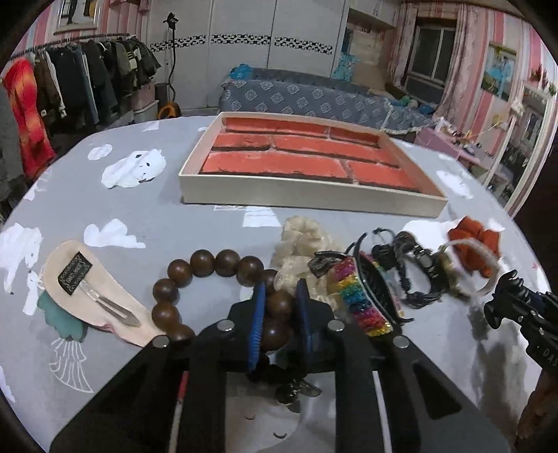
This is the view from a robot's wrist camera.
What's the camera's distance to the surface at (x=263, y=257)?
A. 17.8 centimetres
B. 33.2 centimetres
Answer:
A
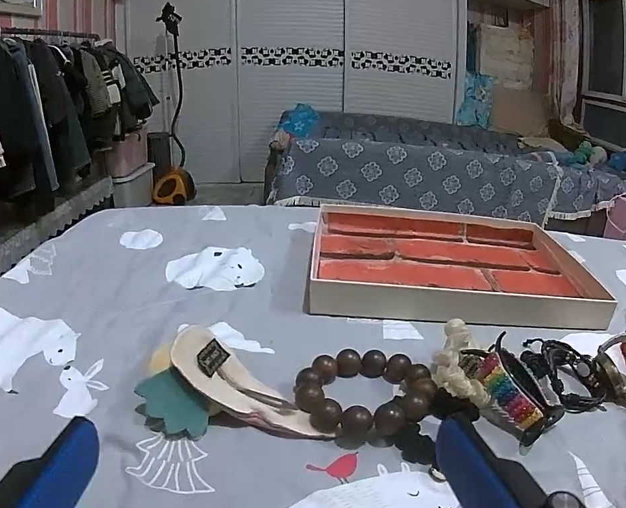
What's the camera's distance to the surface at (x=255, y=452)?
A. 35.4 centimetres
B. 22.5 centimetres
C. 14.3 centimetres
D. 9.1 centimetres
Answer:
B
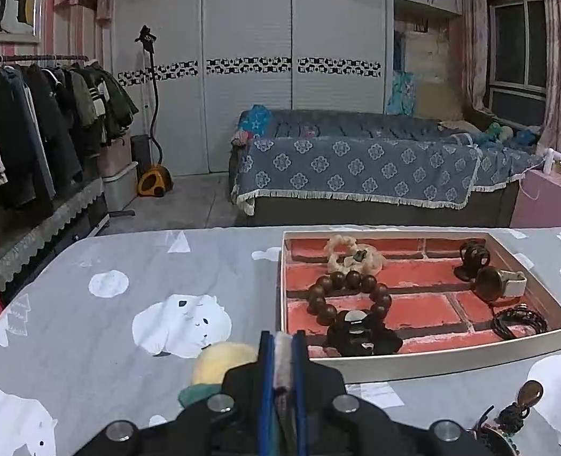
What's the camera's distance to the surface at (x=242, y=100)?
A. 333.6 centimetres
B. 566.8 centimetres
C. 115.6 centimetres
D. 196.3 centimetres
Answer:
A
